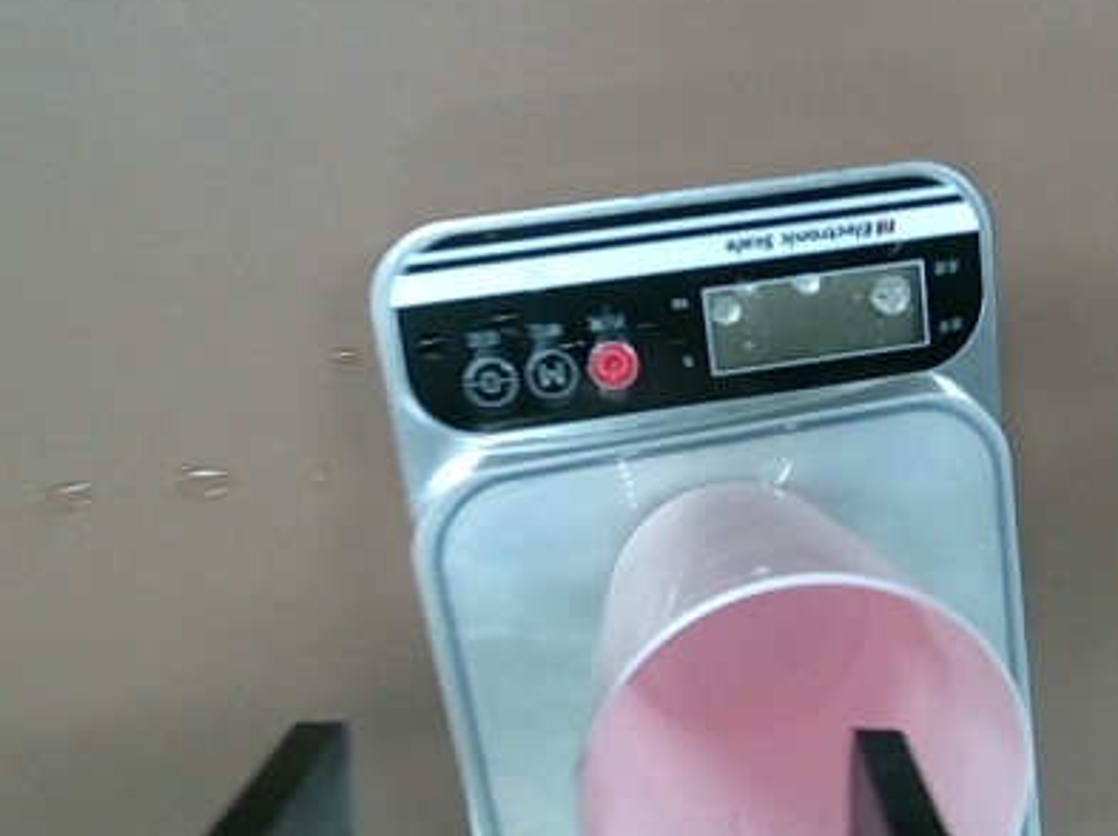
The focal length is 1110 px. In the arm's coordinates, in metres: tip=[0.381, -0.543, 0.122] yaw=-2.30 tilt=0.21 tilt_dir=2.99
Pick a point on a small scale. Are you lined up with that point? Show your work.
Small scale: pixel (689, 331)
Going straight down, the gripper lands at: (589, 671)
Error right in the image ≈ 0.030 m
Error up in the image ≈ 0.039 m
Image right, in the arm's axes = (cos(yaw), sin(yaw)) = (cos(-2.30), sin(-2.30)) = (-0.666, -0.746)
Image up, in the arm's axes = (-sin(yaw), cos(yaw)) = (0.746, -0.666)
Move = error right · image right + error up · image up = 0.030 · (-0.666, -0.746) + 0.039 · (0.746, -0.666) = (0.009, -0.048) m
Goal = tip + move = (0.381, -0.543) + (0.009, -0.048) = (0.390, -0.591) m
Distance to move = √(0.009² + (-0.048)²) = 0.049 m
Lined up (within 0.02 m)? 0.049 ≥ 0.02, so no
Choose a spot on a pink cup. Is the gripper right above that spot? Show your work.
Pink cup: pixel (803, 772)
Going straight down, the gripper lands at: (589, 671)
Error right in the image ≈ 0.048 m
Error up in the image ≈ -0.054 m
Image right, in the arm's axes = (cos(yaw), sin(yaw)) = (cos(-2.30), sin(-2.30)) = (-0.666, -0.746)
Image up, in the arm's axes = (-sin(yaw), cos(yaw)) = (0.746, -0.666)
Move = error right · image right + error up · image up = 0.048 · (-0.666, -0.746) + (-0.054) · (0.746, -0.666) = (-0.072, 0.000) m
Goal = tip + move = (0.381, -0.543) + (-0.072, 0.000) = (0.309, -0.543) m
Distance to move = √((-0.072)² + 0.000²) = 0.072 m
Lined up (within 0.02 m)? 0.072 ≥ 0.02, so no
